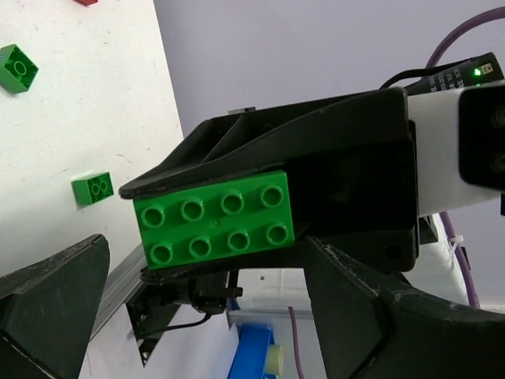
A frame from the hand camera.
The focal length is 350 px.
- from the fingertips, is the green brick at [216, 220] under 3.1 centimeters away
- Yes
